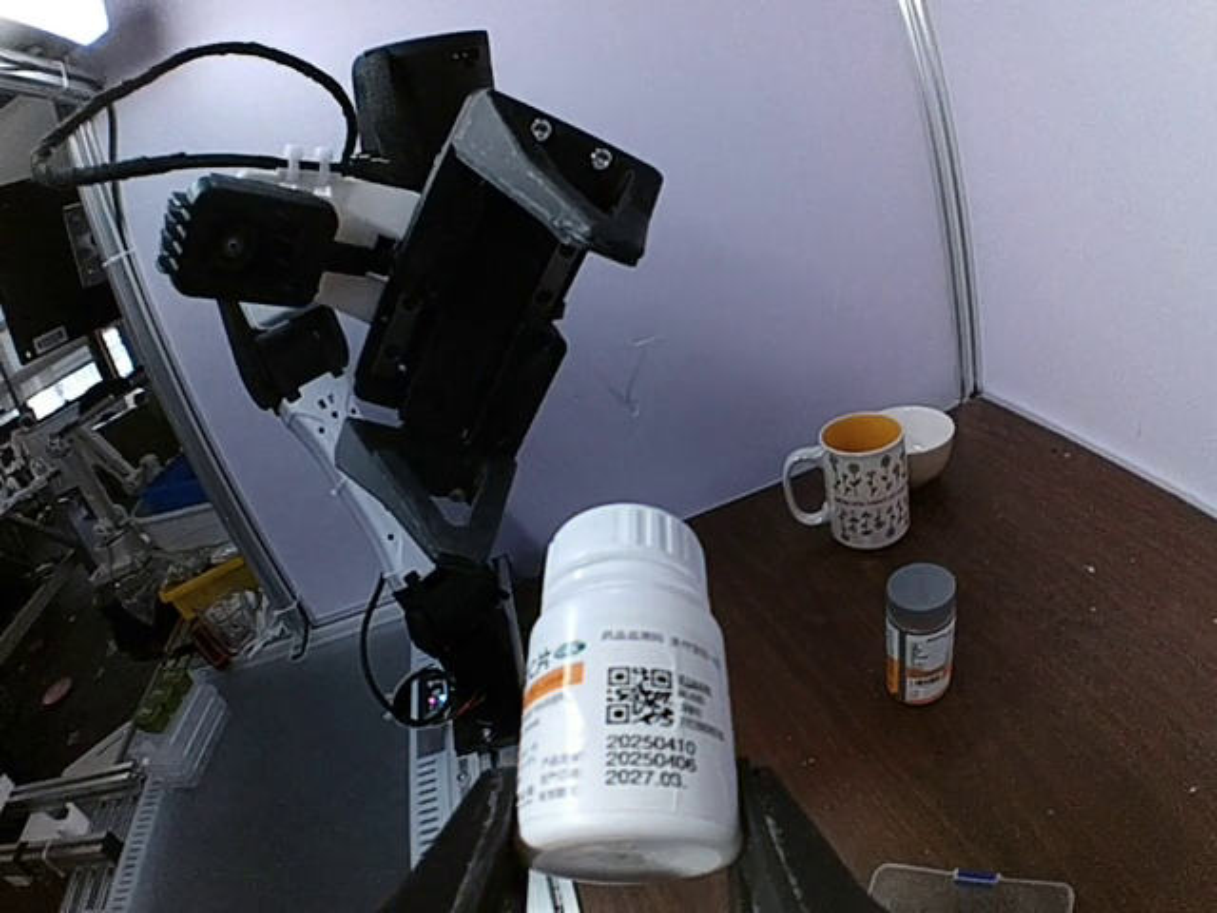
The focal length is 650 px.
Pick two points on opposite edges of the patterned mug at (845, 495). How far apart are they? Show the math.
Actual size ≈ 13.2 cm
Edge pixels: (845, 417), (845, 544)
Size in pixels = 544 − 417 = 127 px
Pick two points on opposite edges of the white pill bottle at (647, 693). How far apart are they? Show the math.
Actual size ≈ 2.9 cm
Edge pixels: (525, 693), (727, 693)
Size in pixels = 727 − 525 = 202 px
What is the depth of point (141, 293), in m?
0.578
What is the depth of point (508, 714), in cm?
55.4
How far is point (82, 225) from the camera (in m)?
0.590
